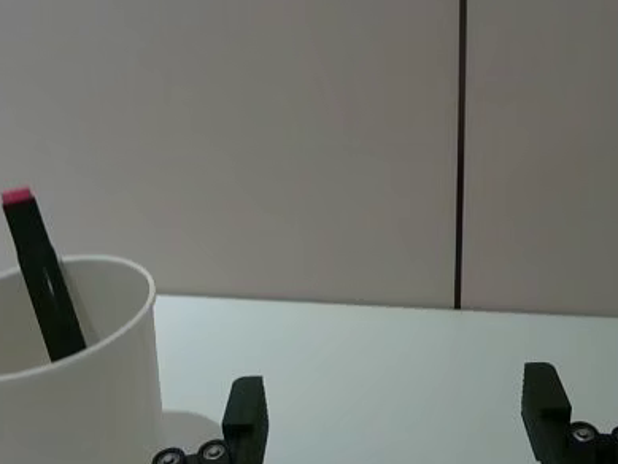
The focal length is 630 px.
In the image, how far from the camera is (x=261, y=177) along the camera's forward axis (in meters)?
0.429

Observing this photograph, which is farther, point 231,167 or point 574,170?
point 231,167

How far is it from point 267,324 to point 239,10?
0.213 metres

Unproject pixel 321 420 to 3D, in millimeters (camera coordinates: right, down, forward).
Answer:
(8, 110, 373)

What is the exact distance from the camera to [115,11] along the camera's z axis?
0.399 metres

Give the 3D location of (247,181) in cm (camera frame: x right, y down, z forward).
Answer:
(-4.1, -3.4, 43.3)

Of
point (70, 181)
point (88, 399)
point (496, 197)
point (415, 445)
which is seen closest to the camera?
point (88, 399)

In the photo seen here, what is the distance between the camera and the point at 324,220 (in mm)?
433

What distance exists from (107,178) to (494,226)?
0.272 meters

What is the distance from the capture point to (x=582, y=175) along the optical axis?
14.77 inches

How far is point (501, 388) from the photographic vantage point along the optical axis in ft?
1.244

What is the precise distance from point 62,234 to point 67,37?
15.0 cm

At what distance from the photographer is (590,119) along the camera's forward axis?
35.8cm

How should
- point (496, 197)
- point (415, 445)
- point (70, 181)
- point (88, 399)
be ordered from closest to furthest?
point (88, 399) → point (415, 445) → point (496, 197) → point (70, 181)

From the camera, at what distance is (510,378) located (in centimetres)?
38.5

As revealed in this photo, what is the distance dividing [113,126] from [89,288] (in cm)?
16.4

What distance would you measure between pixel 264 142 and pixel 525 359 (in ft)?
0.729

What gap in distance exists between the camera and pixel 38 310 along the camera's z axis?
289 mm

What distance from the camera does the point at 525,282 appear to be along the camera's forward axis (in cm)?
42.0

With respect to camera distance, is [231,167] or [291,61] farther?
[231,167]

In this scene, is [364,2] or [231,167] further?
[231,167]

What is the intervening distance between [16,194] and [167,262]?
19.4 centimetres

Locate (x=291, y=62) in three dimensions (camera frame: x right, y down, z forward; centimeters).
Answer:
(-1.0, -10.5, 38.7)
